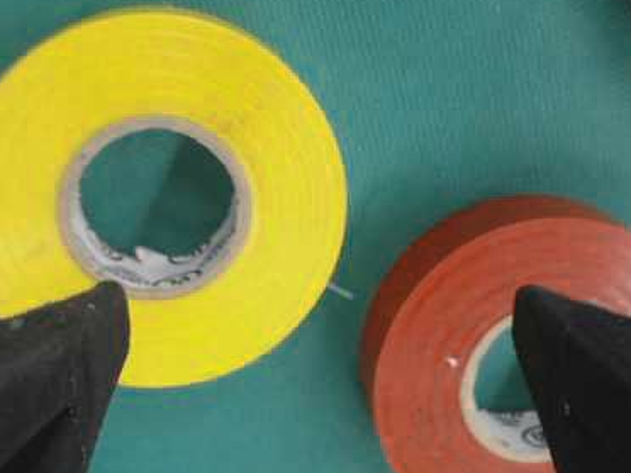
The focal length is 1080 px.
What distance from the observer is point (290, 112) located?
0.684 feet

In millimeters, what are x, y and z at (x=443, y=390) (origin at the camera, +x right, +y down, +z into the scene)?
(27, 33, 229)

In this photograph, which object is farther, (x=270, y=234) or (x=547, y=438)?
(x=270, y=234)

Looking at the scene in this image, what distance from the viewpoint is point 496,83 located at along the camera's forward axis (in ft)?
0.76

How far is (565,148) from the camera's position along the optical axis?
23.8 cm

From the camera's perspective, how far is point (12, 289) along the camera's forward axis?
0.21 m

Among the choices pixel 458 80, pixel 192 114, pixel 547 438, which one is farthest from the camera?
pixel 458 80

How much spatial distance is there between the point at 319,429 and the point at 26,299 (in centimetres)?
7.6

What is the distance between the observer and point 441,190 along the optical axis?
0.777 ft

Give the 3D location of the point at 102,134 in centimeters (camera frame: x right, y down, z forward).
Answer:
(-4.0, -1.9, 20.5)

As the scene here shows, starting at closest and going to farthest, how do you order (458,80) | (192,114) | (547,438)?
(547,438) → (192,114) → (458,80)

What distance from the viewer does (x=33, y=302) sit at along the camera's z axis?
0.21m

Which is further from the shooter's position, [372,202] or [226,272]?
[372,202]

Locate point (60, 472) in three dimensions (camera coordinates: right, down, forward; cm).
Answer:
(-3.3, 3.0, 13.7)

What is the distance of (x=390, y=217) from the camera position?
0.24 metres

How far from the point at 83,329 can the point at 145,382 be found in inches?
3.12

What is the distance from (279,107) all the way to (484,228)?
0.05 m

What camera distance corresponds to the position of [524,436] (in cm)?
24.3

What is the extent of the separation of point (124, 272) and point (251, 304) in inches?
1.06

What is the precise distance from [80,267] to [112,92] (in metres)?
0.04

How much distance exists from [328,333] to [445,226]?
0.04m

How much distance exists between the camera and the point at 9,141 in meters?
0.20

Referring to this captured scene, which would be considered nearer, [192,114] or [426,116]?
[192,114]
